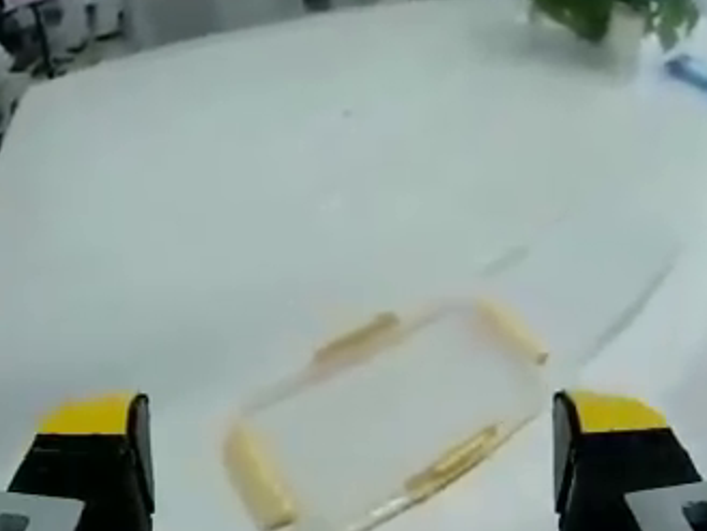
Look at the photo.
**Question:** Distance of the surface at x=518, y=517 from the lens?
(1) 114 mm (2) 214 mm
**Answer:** (2)

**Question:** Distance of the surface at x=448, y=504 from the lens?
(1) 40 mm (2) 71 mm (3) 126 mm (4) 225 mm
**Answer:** (4)

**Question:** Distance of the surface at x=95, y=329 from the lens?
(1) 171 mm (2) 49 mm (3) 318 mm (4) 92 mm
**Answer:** (3)

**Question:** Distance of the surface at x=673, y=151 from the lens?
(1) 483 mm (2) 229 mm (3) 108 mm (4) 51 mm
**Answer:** (1)

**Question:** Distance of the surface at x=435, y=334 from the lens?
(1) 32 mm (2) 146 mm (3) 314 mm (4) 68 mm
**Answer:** (3)

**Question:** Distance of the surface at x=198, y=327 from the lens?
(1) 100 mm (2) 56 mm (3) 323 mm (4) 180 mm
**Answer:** (3)

